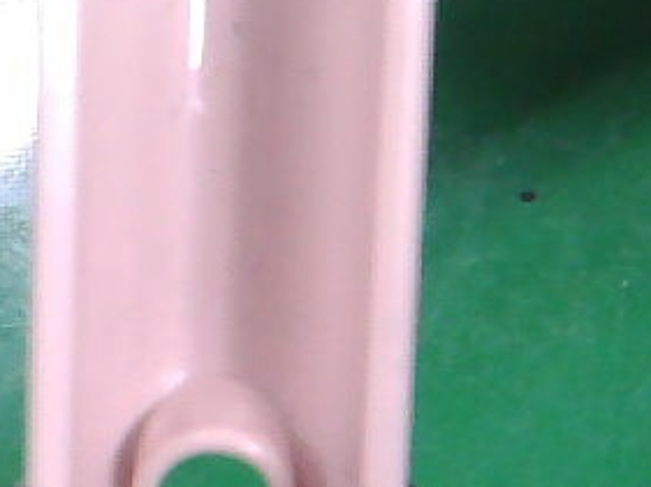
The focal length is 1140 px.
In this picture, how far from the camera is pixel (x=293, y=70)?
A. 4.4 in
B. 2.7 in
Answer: A.
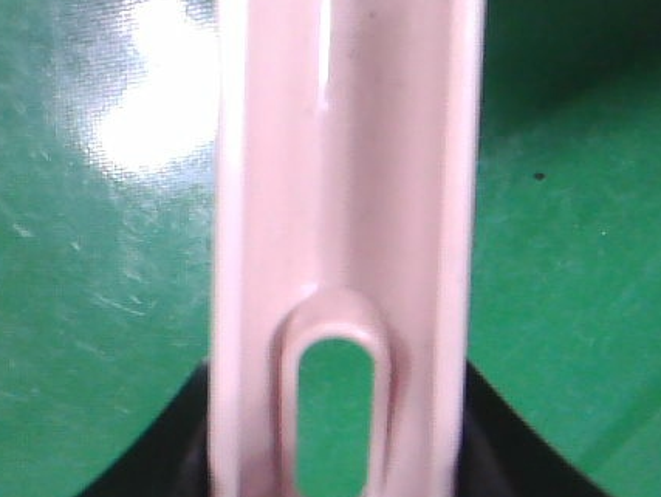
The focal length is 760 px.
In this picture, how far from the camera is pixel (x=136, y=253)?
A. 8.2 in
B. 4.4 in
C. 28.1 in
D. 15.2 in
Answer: A.
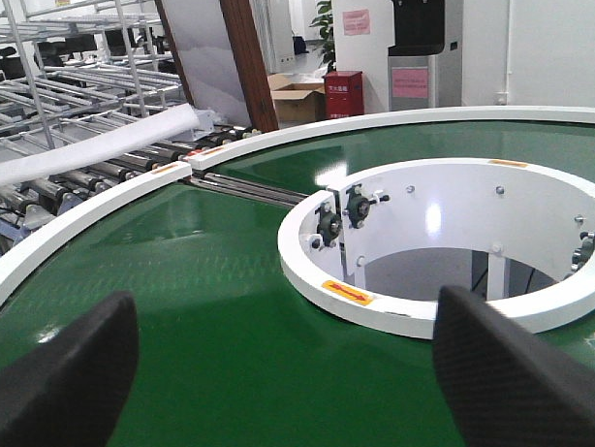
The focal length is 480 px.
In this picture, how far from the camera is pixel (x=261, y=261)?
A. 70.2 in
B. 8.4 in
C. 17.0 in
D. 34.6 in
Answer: D.
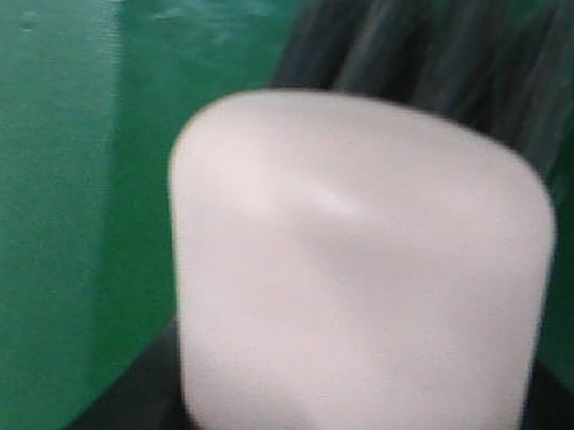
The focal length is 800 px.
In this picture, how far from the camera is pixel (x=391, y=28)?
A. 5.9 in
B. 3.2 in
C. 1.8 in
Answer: A.
